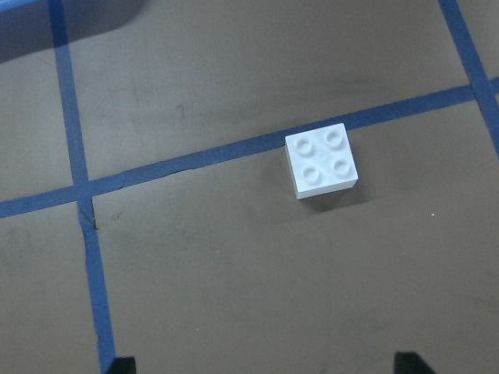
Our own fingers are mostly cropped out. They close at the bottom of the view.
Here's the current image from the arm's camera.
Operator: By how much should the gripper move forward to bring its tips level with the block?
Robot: 0.072 m
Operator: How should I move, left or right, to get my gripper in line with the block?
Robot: right
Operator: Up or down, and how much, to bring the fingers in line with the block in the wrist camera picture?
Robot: up by 0.077 m
